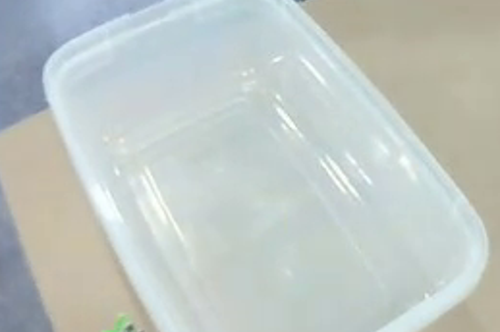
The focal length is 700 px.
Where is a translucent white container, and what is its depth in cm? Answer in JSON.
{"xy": [292, 236], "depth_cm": 56.2}
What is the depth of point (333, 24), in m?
0.704
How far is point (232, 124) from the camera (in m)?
0.619
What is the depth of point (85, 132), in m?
0.530
